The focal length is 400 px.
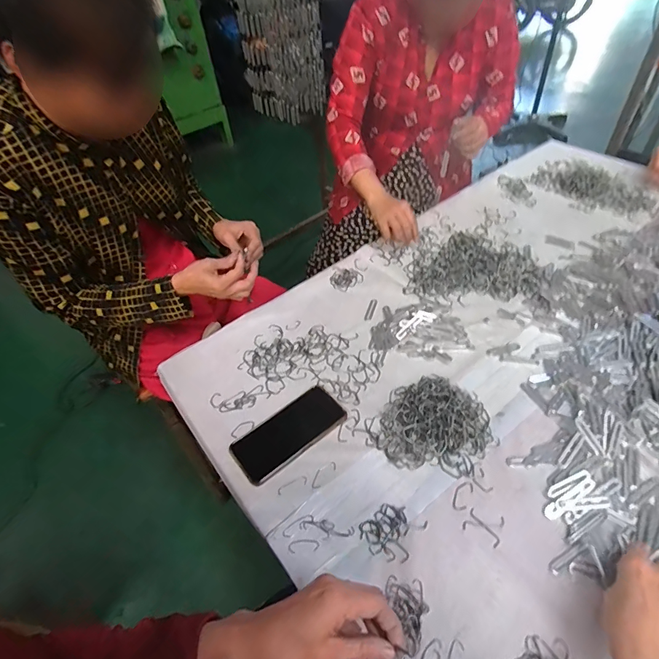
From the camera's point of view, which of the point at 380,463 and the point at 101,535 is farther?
the point at 101,535

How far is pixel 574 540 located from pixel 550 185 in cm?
86.4

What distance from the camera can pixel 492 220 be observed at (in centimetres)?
93.4

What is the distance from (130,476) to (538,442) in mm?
1513

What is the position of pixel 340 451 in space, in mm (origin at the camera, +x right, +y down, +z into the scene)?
(16, 174, 573)

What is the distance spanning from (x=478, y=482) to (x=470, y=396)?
12.7 cm

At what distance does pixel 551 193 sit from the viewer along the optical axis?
39.23 inches

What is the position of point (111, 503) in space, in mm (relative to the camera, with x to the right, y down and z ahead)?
(-822, 657, 1516)

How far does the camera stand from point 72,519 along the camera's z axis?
148.9 cm

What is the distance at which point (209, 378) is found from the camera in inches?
27.01

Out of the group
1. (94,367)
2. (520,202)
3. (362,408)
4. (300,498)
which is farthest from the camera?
(94,367)

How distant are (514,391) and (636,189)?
28.27 inches

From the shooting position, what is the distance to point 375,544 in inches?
19.16

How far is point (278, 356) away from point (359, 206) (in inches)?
25.34

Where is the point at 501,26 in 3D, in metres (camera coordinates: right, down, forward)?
(0.391, -0.688, 0.915)

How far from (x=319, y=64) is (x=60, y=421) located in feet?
5.87

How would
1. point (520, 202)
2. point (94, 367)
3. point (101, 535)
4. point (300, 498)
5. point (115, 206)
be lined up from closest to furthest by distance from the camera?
point (300, 498) < point (115, 206) < point (520, 202) < point (101, 535) < point (94, 367)

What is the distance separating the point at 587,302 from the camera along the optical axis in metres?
0.72

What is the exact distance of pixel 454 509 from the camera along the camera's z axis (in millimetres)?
505

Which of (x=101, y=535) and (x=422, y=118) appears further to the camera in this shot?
(x=101, y=535)

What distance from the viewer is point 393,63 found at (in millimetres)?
929

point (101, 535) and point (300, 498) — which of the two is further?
point (101, 535)

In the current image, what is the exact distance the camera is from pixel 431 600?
0.44m
